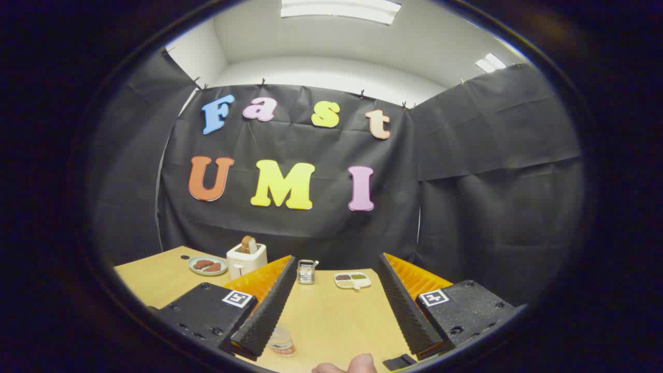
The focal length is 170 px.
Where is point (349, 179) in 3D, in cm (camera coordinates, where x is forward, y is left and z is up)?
(99.6, -7.7, 9.1)

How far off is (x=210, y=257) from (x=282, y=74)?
1674 mm

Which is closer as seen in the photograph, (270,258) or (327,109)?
(270,258)

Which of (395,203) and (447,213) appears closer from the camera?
(447,213)

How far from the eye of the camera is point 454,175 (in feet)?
2.671

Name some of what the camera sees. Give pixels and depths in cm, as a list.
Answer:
- counter [332, 316]: 37.7 cm

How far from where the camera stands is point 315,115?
1.047 m

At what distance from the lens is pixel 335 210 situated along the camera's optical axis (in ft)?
3.106

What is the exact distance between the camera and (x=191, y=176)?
80.9 cm

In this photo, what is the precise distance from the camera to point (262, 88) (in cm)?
101.5

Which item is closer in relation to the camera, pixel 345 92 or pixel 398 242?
pixel 398 242

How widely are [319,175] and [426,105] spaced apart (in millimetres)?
1035

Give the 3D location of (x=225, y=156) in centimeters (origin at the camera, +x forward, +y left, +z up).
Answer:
(88.8, 70.4, 26.7)

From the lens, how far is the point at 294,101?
103.8 cm

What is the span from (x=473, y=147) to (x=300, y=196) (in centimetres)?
104.4

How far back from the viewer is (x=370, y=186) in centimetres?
101.3

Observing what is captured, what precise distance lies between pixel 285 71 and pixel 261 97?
0.469 m

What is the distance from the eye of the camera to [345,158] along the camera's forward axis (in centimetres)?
102.5
